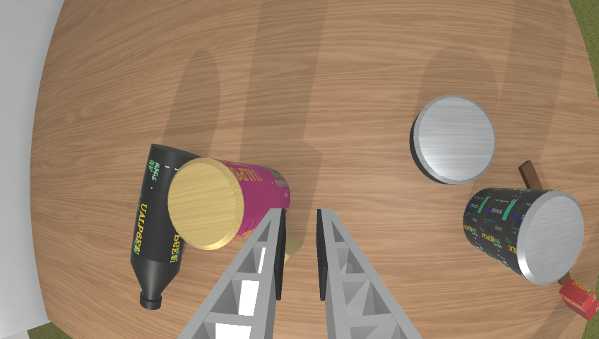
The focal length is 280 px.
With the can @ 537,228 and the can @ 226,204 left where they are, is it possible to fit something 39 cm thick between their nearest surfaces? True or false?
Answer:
false
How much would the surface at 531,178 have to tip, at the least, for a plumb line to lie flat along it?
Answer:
89 deg
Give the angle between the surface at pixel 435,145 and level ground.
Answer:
0 deg
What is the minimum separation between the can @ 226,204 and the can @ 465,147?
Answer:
13 cm
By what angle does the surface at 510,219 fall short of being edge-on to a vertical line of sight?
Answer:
0 deg
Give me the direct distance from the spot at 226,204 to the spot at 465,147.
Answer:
21 cm
